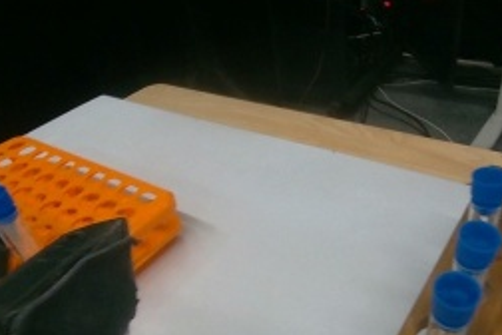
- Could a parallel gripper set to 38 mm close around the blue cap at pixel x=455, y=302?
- Yes.
